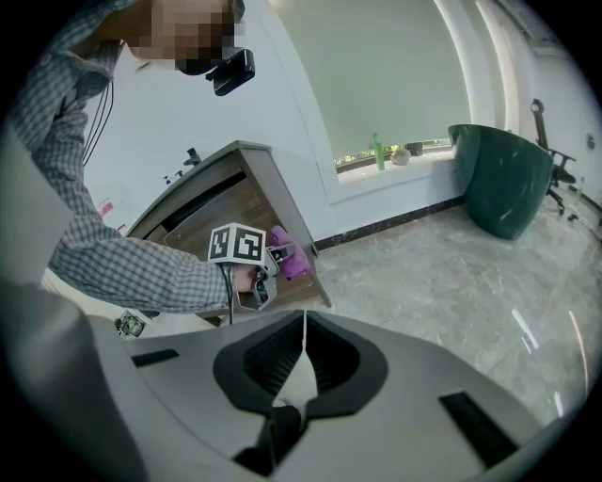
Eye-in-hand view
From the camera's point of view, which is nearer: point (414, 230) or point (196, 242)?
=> Point (196, 242)
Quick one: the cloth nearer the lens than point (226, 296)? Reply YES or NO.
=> NO
